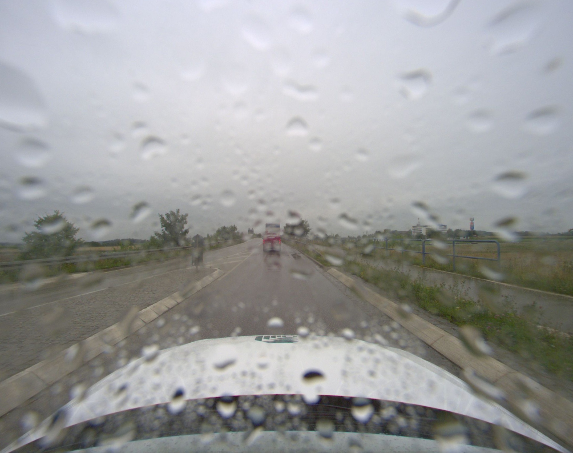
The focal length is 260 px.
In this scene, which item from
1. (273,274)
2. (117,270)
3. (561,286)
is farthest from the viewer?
(273,274)

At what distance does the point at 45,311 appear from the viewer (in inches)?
184

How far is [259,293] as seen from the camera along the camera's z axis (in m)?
7.24

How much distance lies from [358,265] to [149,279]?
27.2 feet

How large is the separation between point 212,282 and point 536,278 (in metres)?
9.20

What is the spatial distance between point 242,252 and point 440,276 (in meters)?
19.2

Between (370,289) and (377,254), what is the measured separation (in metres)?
11.2

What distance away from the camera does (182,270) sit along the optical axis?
1113 cm

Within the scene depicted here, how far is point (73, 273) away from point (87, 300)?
836 cm

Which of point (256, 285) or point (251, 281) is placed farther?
point (251, 281)

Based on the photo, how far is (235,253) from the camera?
24330 millimetres

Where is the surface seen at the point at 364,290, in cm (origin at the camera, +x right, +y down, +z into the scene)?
(207, 170, 696)

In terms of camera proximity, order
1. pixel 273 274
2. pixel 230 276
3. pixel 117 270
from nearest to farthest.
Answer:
pixel 230 276
pixel 117 270
pixel 273 274

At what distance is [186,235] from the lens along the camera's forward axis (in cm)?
3070

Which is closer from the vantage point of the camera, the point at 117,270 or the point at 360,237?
the point at 117,270

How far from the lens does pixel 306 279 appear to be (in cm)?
932

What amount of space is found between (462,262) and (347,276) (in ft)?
18.0

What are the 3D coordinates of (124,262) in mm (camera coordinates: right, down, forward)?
(-9982, 2168, 15311)

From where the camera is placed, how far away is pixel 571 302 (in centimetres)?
567

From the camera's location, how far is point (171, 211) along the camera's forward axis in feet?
105

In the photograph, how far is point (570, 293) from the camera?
6.01 metres

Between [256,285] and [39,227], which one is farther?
[39,227]

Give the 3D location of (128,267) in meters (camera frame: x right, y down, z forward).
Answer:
(-9.29, 2.39, 14.59)
